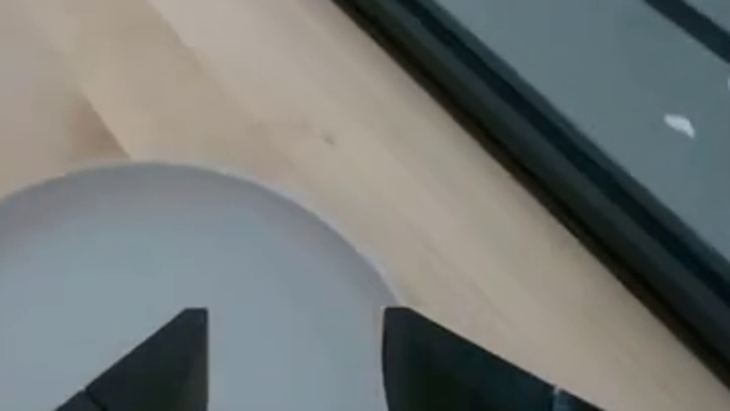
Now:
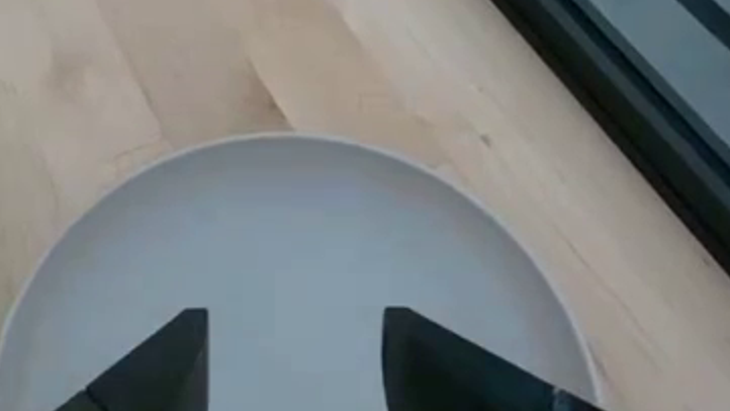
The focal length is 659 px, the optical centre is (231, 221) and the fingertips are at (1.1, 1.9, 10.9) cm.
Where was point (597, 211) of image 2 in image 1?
[448, 199]
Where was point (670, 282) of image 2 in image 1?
[527, 263]
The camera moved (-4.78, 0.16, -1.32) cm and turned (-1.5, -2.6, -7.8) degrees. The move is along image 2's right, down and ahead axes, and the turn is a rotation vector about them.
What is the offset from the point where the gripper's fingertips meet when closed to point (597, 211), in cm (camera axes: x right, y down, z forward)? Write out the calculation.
Same point in image 1: (448, 199)
Lens distortion: small
With the camera's turn undone = (448, 199) rotated by (1.5, 2.6, 7.8) degrees = (484, 213)
Disparity in x = 484 - 597 = -113 px
Pixels from centre = 484 - 231 = 253 px
Depth = (focal length * move right - pixels from centre * move ahead) / disparity = (659 * (-4.78) - 253 * (-1.32)) / (-113) = (-3150.02 - (-333.96)) / (-113) = -2816.06 / (-113) = 24.9 cm
Right of the camera = (x - centre x) * depth / focal length = (597 - 231) * 24.9 / 659 = 13.8 cm
Down from the camera = (y - centre y) * depth / focal length = (211 - 221) * 24.9 / 659 = -0.4 cm
Offset = (right, down, depth) - fingertips = (13.8, -0.4, 24.9) - (1.1, 1.9, 10.9) = (12.7, -2.3, 14.0) cm
Between the fingers? no
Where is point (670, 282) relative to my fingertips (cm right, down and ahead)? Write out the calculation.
Same point in image 1: (527, 263)
Lens distortion: small
With the camera's turn undone = (527, 263) rotated by (1.5, 2.6, 7.8) degrees = (555, 289)
Disparity in x = 555 - 670 = -115 px
Pixels from centre = 555 - 231 = 324 px
Depth = (focal length * move right - pixels from centre * move ahead) / disparity = (659 * (-4.78) - 324 * (-1.32)) / (-115) = (-3150.02 - (-427.68)) / (-115) = -2722.34 / (-115) = 23.7 cm
Right of the camera ~ 16.0 cm
Down from the camera ~ 2.2 cm
Offset = (right, down, depth) - fingertips = (16.0, 2.2, 23.7) - (1.1, 1.9, 10.9) = (14.9, 0.3, 12.8) cm
Between the fingers? no
